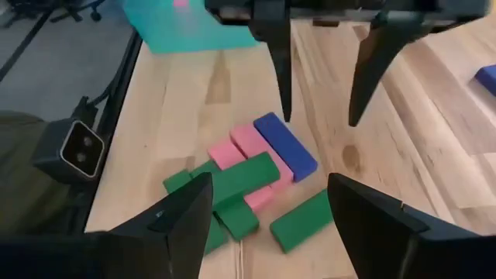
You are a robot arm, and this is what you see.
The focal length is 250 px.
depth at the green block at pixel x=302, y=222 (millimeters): 199
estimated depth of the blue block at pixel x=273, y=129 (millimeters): 250
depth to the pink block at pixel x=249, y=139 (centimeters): 24.4
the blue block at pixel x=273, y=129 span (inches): 2.9
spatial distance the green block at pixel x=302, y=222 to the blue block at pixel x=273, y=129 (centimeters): 9.4
